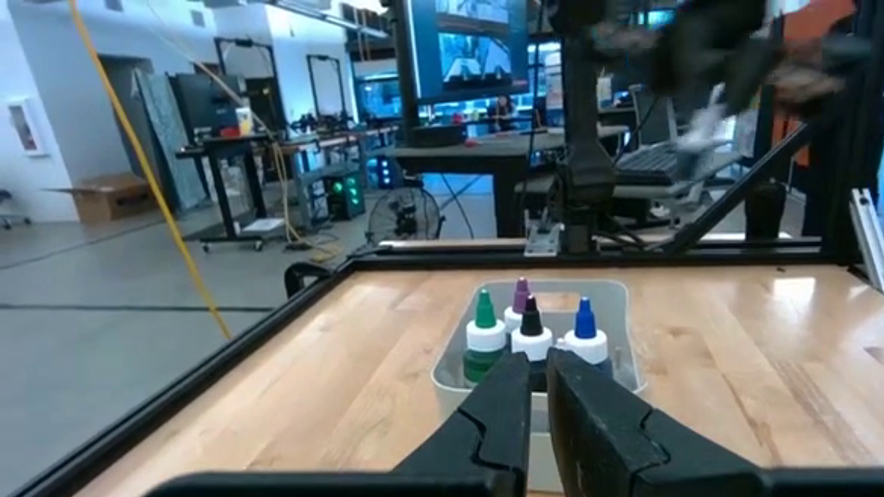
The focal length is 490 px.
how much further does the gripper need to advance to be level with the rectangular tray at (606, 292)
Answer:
0.359 m.
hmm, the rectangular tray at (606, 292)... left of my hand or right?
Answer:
Right.
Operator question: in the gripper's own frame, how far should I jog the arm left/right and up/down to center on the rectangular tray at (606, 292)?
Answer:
Right by 0.108 m; down by 0.125 m.
